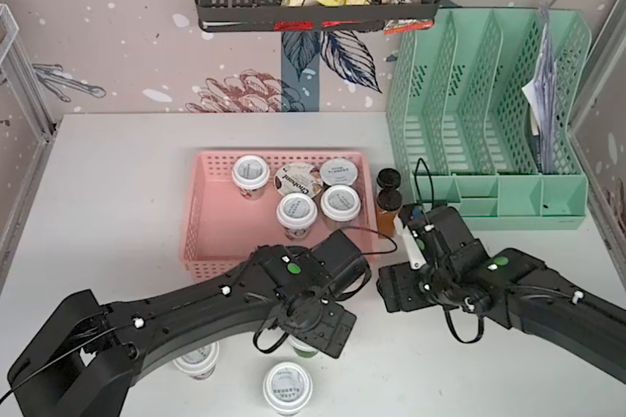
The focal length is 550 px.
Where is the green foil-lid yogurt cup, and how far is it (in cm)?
(335, 172), 106.3 cm
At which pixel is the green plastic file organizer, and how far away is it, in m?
(479, 105), 1.121 m
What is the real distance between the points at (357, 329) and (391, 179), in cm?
28.0
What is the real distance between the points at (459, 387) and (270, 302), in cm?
47.1
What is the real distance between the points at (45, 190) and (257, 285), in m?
0.730
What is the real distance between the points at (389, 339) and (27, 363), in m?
0.602
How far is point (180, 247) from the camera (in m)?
0.941
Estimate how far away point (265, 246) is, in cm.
64.0
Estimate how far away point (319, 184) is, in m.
1.051
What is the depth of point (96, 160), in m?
1.173
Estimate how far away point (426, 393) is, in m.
0.859
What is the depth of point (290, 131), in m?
1.246
